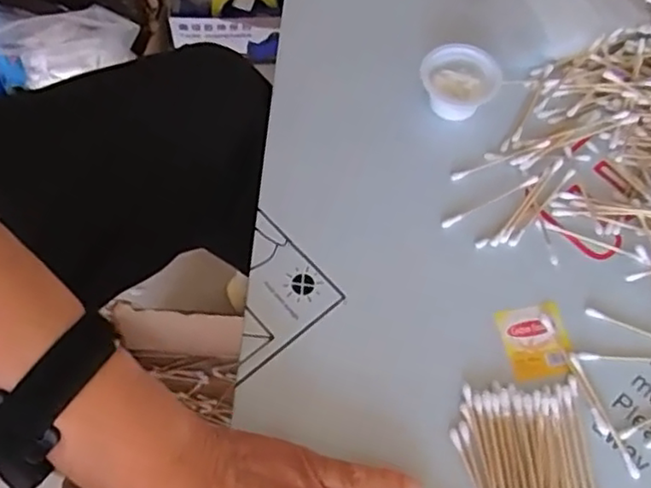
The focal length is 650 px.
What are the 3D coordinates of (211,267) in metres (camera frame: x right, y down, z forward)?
(-0.150, 0.031, 0.853)

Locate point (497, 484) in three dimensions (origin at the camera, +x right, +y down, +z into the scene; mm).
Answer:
(91, 126, 342)

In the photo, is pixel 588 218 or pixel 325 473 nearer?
pixel 325 473

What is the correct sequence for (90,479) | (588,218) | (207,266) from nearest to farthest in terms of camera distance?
(90,479) < (588,218) < (207,266)

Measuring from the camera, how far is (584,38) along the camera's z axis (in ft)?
1.53

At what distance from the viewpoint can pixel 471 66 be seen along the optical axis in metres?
0.45

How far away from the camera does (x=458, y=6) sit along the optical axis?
1.677 feet

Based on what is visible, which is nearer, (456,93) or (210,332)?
(456,93)

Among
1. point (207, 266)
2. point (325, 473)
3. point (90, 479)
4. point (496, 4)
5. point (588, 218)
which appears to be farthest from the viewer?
point (207, 266)

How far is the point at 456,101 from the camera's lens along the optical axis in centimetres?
44.8

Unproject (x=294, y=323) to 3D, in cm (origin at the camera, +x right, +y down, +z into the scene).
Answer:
(-1.8, 4.8, 38.8)

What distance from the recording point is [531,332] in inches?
15.22

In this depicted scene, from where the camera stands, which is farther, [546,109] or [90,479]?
[546,109]

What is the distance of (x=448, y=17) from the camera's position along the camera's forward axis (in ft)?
1.67

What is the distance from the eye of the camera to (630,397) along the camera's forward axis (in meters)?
0.37

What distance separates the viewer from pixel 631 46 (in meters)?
0.47

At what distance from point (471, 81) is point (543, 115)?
2.35 inches

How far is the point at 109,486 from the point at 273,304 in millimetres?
144

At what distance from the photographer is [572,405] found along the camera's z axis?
1.195 feet

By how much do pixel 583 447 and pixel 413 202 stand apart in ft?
0.70

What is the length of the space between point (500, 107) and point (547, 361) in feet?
0.63

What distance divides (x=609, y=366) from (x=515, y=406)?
6.5 cm
